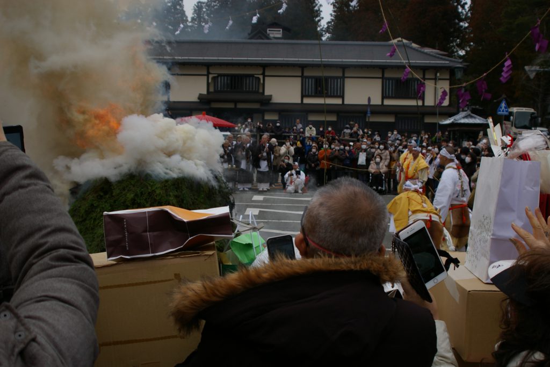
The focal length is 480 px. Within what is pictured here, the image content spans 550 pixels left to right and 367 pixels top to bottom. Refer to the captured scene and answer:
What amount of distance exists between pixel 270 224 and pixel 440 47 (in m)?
35.6

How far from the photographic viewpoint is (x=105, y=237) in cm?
234

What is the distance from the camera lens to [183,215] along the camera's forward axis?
250cm

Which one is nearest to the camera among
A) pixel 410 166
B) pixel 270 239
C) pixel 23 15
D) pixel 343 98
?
pixel 270 239

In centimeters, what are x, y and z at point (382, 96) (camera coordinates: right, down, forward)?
(601, -486, 2677)

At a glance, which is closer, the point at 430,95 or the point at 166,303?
the point at 166,303

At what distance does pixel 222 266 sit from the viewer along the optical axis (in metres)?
2.90

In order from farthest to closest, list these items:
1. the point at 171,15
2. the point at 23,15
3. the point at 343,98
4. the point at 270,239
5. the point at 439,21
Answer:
the point at 439,21, the point at 343,98, the point at 171,15, the point at 23,15, the point at 270,239

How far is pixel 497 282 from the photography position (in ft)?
5.82

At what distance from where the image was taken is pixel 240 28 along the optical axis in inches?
1436

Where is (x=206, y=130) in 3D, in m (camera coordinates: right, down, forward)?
(-0.63, -0.48, 4.41)

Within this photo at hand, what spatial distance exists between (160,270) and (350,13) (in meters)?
43.0

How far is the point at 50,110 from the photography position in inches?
185

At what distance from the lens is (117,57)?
16.3ft

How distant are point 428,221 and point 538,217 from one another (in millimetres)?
3752

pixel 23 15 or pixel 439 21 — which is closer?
pixel 23 15

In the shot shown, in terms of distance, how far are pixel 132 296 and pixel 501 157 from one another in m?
2.07

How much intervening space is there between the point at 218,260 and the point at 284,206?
10421mm

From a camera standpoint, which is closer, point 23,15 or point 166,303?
point 166,303

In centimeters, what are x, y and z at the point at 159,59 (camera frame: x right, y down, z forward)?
(-197, -211, 818)

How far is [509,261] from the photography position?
2.22 m

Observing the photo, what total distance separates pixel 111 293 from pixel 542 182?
2.38 meters

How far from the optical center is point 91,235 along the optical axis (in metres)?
3.37
